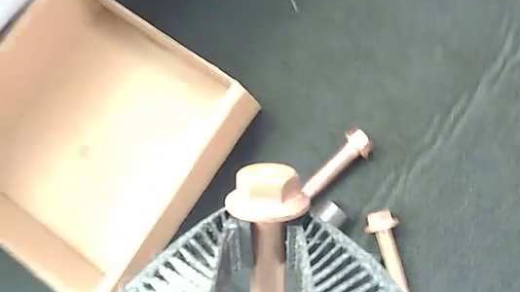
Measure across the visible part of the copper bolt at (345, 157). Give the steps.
True size ~ 4.8 cm
Edges: (318, 193), (365, 133)
Size in pixels = sqrt((365 - 318)**2 + (193 - 133)**2) = 76 px
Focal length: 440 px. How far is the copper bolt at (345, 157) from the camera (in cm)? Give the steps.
Distance = focal length * true size / size in pixels = 440 * 4.8 / 76 = 27.8 cm
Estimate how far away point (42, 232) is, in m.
0.290
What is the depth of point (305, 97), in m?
0.297
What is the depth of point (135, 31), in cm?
30.9
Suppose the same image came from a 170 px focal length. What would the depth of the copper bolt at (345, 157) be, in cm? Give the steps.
Distance = focal length * true size / size in pixels = 170 * 4.8 / 76 = 10.7 cm
